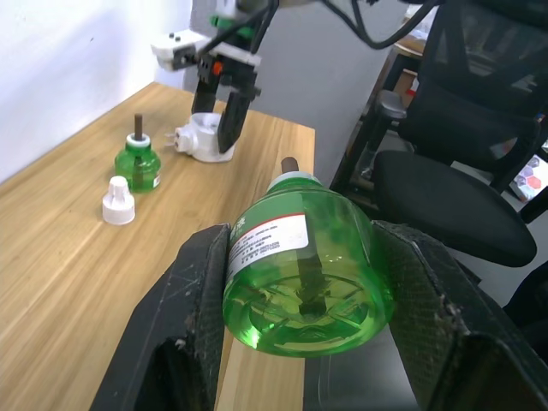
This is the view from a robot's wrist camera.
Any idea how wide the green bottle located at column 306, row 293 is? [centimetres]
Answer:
3.6 cm.
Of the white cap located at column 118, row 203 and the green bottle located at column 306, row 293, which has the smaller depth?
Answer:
The green bottle.
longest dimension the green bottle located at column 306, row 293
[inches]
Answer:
2.0 in.
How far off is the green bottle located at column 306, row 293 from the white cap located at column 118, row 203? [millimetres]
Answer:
257 mm.
